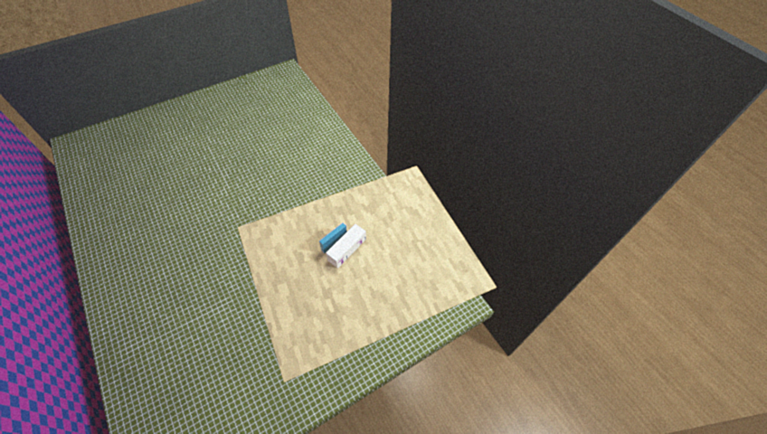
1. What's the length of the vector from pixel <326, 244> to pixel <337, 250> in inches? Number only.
1.2
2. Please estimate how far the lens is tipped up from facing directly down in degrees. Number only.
34
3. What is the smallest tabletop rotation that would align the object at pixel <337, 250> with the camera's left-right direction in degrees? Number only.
51
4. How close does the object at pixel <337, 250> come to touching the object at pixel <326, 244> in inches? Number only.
0.3
